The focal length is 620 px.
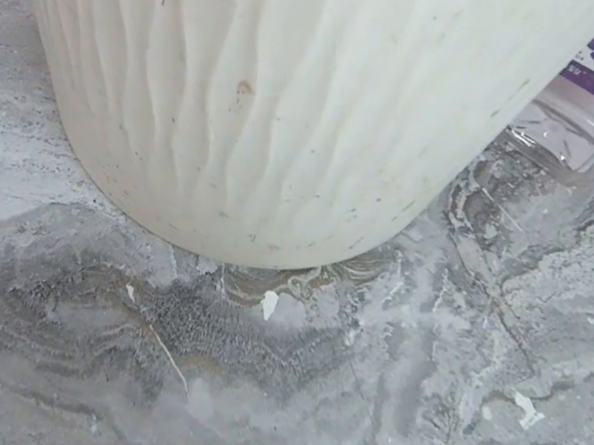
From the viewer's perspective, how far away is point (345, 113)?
17.8 centimetres

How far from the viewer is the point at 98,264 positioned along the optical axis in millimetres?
270

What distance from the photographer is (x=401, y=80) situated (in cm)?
16.6

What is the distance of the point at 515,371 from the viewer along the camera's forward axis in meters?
0.30

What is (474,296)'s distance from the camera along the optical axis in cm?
31.0

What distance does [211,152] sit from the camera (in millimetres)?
205

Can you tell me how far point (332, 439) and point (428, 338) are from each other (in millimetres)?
64

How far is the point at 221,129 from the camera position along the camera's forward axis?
0.19 meters

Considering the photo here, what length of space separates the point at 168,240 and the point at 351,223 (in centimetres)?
8.6

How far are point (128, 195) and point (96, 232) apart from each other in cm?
2.8

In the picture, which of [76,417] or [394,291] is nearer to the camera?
[76,417]

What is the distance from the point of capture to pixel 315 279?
29.4cm

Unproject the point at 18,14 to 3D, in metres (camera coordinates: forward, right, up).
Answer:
(0.320, -0.157, 0.109)

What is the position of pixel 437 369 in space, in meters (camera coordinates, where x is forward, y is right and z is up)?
(0.289, 0.059, -0.059)

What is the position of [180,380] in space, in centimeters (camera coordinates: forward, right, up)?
(25.8, -5.0, -6.0)

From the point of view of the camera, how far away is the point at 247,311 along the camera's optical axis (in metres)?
0.28

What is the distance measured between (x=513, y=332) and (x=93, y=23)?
0.23 m

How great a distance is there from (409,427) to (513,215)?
123 mm

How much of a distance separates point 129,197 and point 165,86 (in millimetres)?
94
